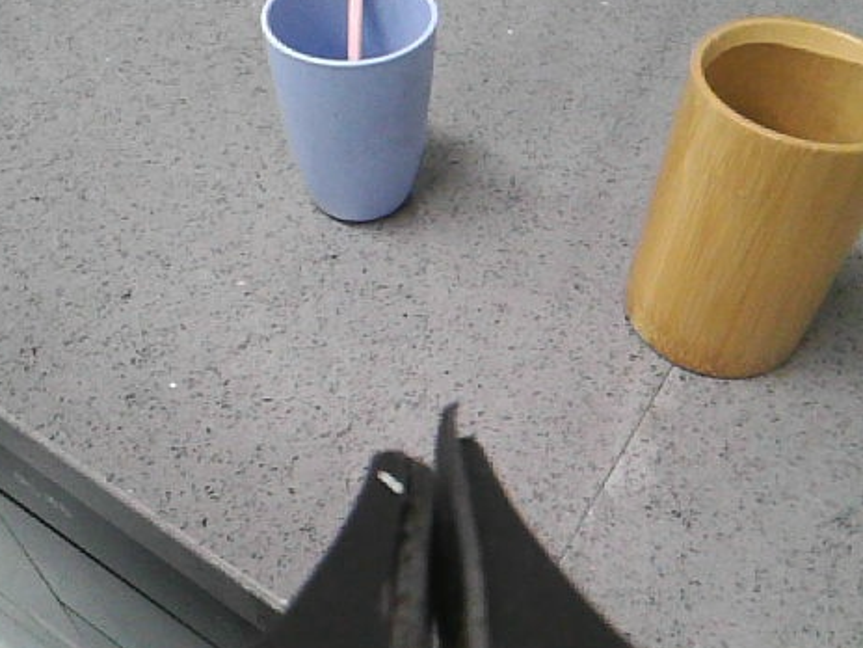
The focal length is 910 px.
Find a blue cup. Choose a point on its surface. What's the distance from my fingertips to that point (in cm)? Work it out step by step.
Where the fingertips would meet: pixel (436, 518), depth ≈ 11.7 cm
Blue cup: pixel (354, 116), depth ≈ 40.2 cm
Forward = object depth - fingertip depth = 40.2 - 11.7 = 28.5 cm
Right of the fingertips ≈ -2.9 cm
Down from the fingertips ≈ -9.8 cm
Total distance = sqrt(forward^2 + right^2 + down^2) = sqrt(28.5^2 + (-2.9)^2 + (-9.8)^2) = 30.3 cm
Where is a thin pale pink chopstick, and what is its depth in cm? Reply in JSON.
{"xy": [358, 23], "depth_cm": 43.3}
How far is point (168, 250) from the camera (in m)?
0.453
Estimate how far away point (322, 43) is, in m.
0.445
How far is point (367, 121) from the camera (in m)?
0.405
